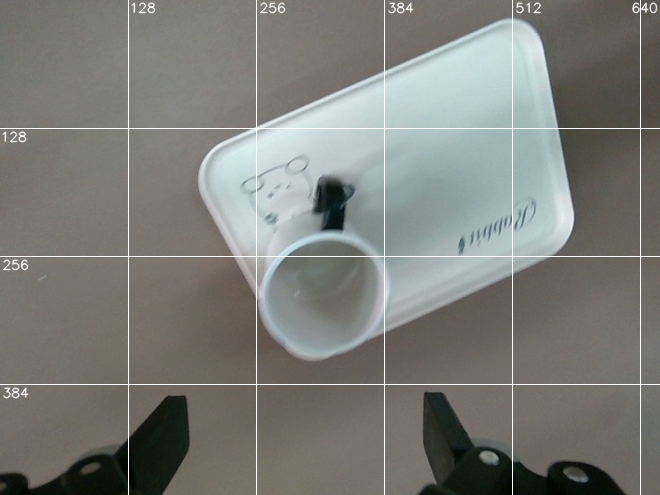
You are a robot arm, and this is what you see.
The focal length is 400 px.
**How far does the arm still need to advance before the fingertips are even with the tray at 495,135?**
20.6cm

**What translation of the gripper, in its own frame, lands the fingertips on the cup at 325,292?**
right: 0.2cm; up: 0.6cm; forward: 21.3cm

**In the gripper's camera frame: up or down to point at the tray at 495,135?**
up

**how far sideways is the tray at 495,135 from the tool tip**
right: 15.5cm

